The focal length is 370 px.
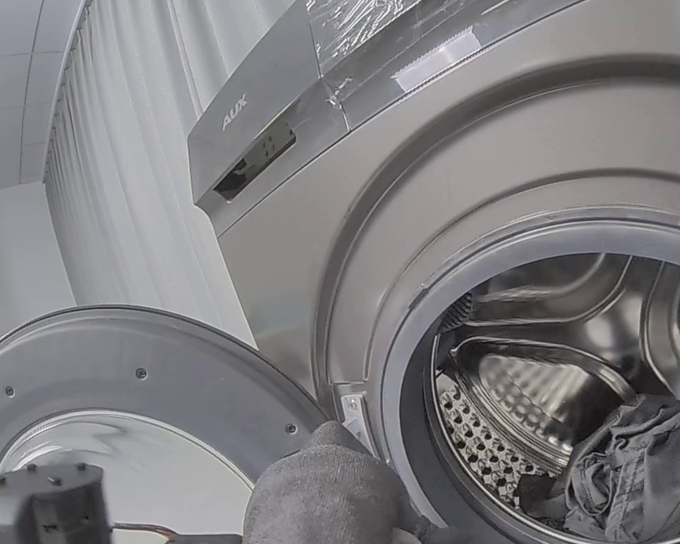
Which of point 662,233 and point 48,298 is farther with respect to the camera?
point 48,298

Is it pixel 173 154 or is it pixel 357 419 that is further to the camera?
pixel 173 154

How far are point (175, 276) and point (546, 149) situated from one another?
64.89 inches

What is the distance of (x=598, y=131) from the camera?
0.146 metres

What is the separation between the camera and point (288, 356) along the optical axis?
345 millimetres

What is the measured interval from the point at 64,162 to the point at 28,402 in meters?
3.342

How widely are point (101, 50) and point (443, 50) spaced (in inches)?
96.18

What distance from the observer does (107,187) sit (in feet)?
6.480

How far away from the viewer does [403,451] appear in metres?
0.275

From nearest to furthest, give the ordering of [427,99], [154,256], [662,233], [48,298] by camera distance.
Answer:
1. [662,233]
2. [427,99]
3. [154,256]
4. [48,298]

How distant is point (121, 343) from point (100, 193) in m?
2.322

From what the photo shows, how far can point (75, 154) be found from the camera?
93.69 inches

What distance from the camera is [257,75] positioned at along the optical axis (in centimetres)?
28.3

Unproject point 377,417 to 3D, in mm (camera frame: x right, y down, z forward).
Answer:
(30, 118, 282)

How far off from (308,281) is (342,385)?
9.7cm

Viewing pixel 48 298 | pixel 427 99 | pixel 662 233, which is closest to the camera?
pixel 662 233

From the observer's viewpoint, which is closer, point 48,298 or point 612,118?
point 612,118

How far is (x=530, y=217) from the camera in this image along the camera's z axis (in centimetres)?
17.9

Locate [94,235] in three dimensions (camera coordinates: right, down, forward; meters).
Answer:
(-1.714, -0.310, 2.345)

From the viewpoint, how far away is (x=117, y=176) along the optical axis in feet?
6.020

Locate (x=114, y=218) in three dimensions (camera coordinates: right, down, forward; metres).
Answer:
(-1.307, -0.349, 1.982)

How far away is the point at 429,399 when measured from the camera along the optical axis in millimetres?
321

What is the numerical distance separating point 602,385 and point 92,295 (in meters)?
3.414
